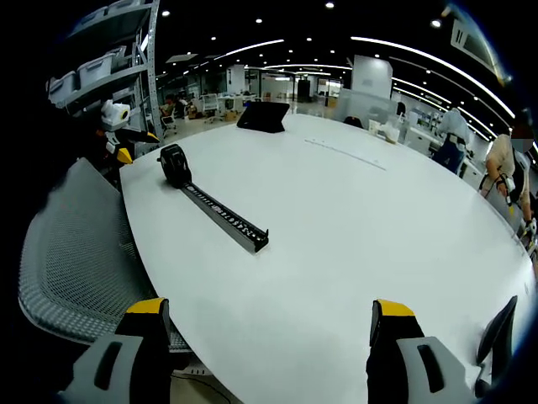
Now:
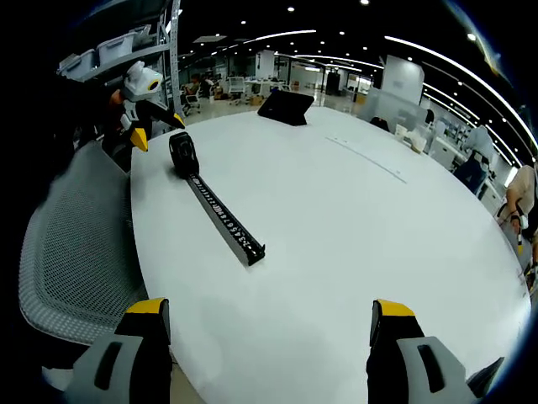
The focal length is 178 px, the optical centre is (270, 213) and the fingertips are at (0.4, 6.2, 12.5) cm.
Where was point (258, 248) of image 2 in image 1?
[262, 235]
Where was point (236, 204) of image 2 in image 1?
[233, 203]
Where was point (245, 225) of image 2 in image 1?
[244, 218]
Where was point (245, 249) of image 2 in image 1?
[250, 237]
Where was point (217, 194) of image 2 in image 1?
[213, 197]
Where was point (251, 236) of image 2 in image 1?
[254, 226]
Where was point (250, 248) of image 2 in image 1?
[254, 236]
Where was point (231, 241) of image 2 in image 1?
[234, 233]
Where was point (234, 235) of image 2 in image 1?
[236, 227]
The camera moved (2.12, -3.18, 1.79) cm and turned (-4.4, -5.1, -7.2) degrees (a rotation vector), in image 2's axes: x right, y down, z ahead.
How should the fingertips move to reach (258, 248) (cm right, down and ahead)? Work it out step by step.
In image 1: (262, 235)
Lens distortion: small
Corrected for the turn = (262, 235) rotated by (4.4, 5.1, 7.2) degrees = (276, 221)
Parallax in y = 221 - 248 = -27 px
Pixels from centre = 221 - 213 = 8 px
Depth = (focal length * move down - pixels from centre * move ahead) / parallax = (178 * (-3.18) - 8 * 1.79) / (-27) = (-566.04 - 14.32) / (-27) = -580.36 / (-27) = 21.5 cm
Right of the camera = (x - centre x) * depth / focal length = (258 - 270) * 21.5 / 178 = -1.4 cm
Down from the camera = (y - centre y) * depth / focal length = (248 - 213) * 21.5 / 178 = 4.2 cm
From the fingertips = (right, down, depth) - fingertips = (-1.4, 4.2, 21.5) - (0.4, 6.2, 12.5) = (-1.8, -2.0, 9.0) cm
Between the fingers? no
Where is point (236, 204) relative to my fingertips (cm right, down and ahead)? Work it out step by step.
In image 1: (233, 203)
Lens distortion: small
Corrected for the turn = (233, 203) rotated by (4.4, 5.1, 7.2) degrees = (251, 186)
Parallax in y = 186 - 204 = -18 px
Pixels from centre = 186 - 213 = -27 px
Depth = (focal length * move down - pixels from centre * move ahead) / parallax = (178 * (-3.18) - (-27) * 1.79) / (-18) = (-566.04 - (-48.33)) / (-18) = -517.71 / (-18) = 28.8 cm
Right of the camera = (x - centre x) * depth / focal length = (236 - 270) * 28.8 / 178 = -5.5 cm
Down from the camera = (y - centre y) * depth / focal length = (204 - 213) * 28.8 / 178 = -1.5 cm
From the fingertips = (right, down, depth) - fingertips = (-5.5, -1.5, 28.8) - (0.4, 6.2, 12.5) = (-5.9, -7.7, 16.3) cm
Between the fingers? no
